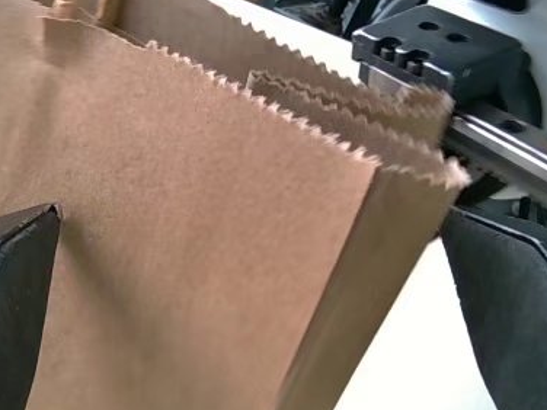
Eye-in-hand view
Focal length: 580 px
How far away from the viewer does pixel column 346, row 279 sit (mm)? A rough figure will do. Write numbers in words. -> ninety-three millimetres
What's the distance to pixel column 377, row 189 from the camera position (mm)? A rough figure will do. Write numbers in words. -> eighty-six millimetres
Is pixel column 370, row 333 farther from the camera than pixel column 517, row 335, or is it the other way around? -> pixel column 370, row 333
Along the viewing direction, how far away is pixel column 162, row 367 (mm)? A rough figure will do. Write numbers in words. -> one hundred three millimetres
